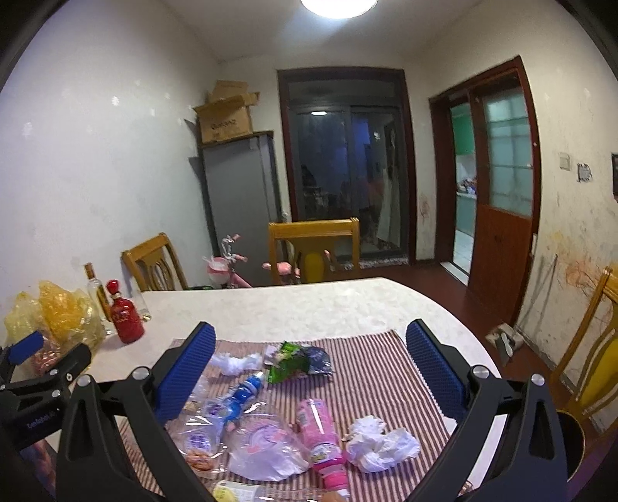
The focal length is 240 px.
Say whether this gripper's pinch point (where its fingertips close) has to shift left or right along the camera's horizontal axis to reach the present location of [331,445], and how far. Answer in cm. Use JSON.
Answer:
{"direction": "right", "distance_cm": 2.6}

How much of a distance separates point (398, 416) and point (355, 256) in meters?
0.747

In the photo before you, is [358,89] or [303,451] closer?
[303,451]

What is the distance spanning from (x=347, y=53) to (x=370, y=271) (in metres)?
2.715

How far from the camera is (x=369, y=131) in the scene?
100.02 inches

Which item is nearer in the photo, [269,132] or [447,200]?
[269,132]

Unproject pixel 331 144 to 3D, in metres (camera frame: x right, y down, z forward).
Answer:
(0.228, -1.290, 2.556)

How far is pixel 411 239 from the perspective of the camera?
2.831m

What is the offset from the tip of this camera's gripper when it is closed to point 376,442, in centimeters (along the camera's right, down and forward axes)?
(9.0, 22.9, 11.7)

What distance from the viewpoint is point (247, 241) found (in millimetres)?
1985

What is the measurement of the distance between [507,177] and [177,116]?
2.823 m

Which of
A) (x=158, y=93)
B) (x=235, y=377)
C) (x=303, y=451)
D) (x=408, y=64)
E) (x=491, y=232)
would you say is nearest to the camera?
(x=303, y=451)

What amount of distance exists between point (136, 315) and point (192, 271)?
3.789 ft

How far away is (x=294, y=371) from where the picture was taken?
0.425 meters

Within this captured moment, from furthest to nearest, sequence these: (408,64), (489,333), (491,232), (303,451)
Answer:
1. (408,64)
2. (491,232)
3. (489,333)
4. (303,451)

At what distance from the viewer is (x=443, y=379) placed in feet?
0.244

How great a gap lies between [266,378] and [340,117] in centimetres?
276.6

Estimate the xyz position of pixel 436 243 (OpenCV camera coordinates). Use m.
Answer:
(1.614, -0.142, 2.790)

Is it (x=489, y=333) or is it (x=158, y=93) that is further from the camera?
(x=489, y=333)

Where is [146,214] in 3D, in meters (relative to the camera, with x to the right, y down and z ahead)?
(-0.968, -0.235, 1.118)

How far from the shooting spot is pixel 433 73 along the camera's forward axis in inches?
75.87

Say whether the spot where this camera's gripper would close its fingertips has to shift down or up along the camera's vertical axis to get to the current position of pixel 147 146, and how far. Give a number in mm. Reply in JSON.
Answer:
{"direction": "up", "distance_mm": 694}

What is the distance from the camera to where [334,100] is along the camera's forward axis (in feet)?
7.692

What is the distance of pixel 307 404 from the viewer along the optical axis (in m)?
0.323

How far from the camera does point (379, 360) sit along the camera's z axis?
1.531 ft

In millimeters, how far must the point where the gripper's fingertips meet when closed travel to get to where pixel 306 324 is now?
530
